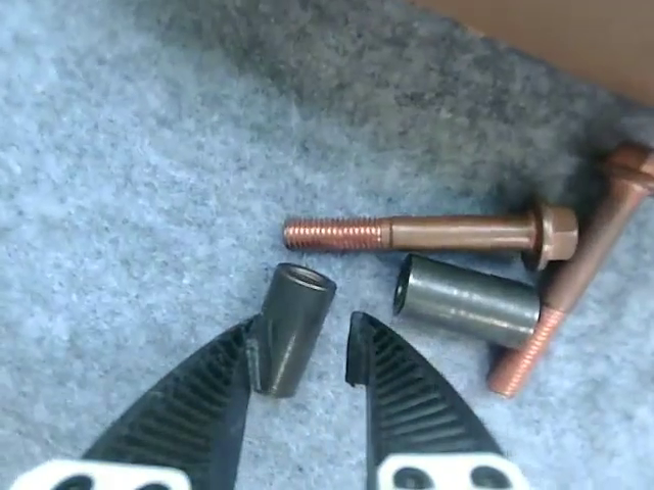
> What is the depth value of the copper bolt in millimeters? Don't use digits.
One hundred twenty-three millimetres.
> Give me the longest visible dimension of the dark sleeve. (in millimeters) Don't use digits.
Thirty-four millimetres.
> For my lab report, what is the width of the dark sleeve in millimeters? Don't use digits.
Sixteen millimetres.
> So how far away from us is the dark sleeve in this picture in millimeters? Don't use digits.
One hundred seventeen millimetres.
